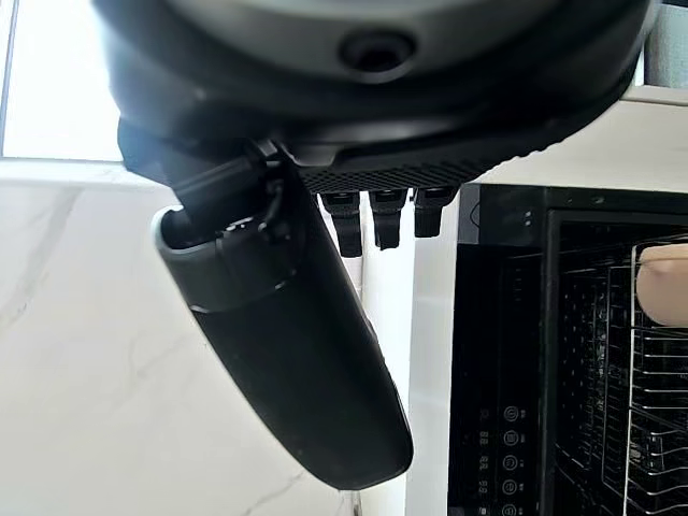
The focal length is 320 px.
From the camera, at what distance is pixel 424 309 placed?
318mm

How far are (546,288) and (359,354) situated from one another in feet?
1.204

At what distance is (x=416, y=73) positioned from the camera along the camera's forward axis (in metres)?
0.047

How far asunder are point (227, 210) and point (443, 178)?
2.07 inches

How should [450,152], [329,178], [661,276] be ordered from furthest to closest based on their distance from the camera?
[661,276]
[329,178]
[450,152]

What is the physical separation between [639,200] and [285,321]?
0.459 meters

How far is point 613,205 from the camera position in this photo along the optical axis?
36.1 cm

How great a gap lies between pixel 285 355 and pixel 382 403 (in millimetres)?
31

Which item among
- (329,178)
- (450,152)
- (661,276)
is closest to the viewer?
(450,152)

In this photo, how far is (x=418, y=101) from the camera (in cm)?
5.0

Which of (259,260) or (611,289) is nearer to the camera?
(259,260)

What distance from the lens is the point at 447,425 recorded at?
1.056ft

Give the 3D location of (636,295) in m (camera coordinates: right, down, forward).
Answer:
(0.320, 0.029, 0.352)

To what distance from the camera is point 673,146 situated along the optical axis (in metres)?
0.350

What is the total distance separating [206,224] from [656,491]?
0.555 meters

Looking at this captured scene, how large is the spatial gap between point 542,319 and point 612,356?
9.4 cm

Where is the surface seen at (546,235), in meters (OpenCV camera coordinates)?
(0.227, -0.037, 0.364)

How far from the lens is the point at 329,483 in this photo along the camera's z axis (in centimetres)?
8.8

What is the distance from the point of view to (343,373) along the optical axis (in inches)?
2.94

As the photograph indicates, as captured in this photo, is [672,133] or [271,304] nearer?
[271,304]

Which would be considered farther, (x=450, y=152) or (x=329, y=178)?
(x=329, y=178)

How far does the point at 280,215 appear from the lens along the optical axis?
0.199 ft

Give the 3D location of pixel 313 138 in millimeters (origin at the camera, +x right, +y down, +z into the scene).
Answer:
(-5, -22, 55)
